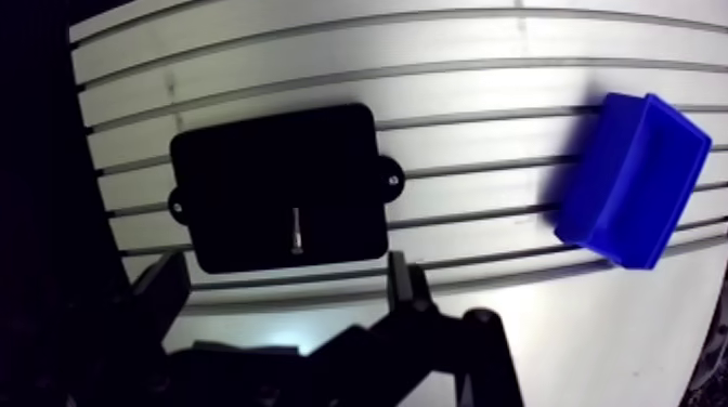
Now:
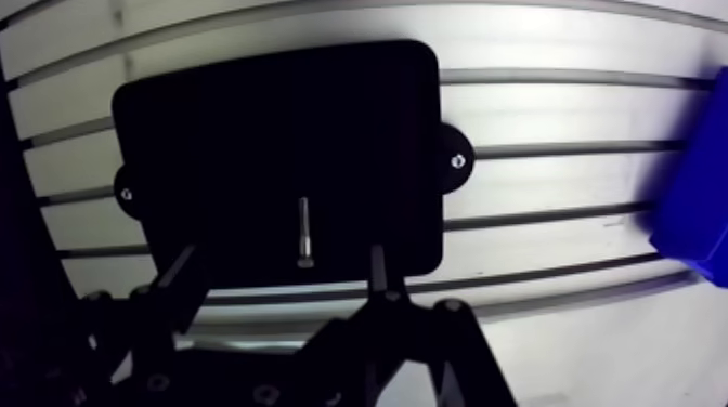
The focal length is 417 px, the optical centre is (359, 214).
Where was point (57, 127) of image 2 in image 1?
[126, 161]
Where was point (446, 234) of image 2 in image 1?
[390, 231]
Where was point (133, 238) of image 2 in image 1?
[181, 239]
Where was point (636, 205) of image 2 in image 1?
[541, 206]
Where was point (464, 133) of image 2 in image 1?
[397, 161]
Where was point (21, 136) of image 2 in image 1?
[96, 167]
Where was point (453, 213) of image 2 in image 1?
[393, 217]
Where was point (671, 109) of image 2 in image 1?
[564, 132]
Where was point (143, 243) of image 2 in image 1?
[188, 242]
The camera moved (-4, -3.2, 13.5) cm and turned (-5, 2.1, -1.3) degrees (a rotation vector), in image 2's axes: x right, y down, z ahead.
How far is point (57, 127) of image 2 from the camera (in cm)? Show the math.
Match in image 1: (126, 161)
Lens distortion: too large to triangulate
Depth ~ 24.2 cm
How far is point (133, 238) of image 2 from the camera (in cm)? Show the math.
Match in image 1: (181, 239)
Lens distortion: too large to triangulate
Depth ~ 28.3 cm
